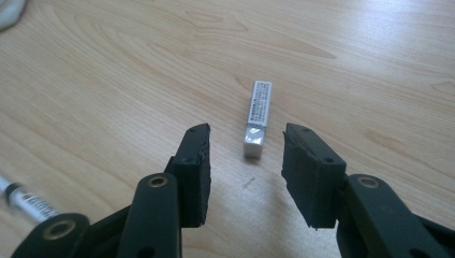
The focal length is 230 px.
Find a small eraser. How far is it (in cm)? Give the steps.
Location: (258, 115)
Endpoints: (251, 157), (264, 81)
Apparent span = √((264 − 251)² + (157 − 81)²) = 77 px
Physical span ≈ 4.6 cm
Distance from the camera = focal length × physical span ÷ apparent span = 230 × 4.6 ÷ 77 = 13.7 cm
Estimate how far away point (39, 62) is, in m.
0.187
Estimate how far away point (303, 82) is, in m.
0.162
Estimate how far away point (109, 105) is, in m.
0.162
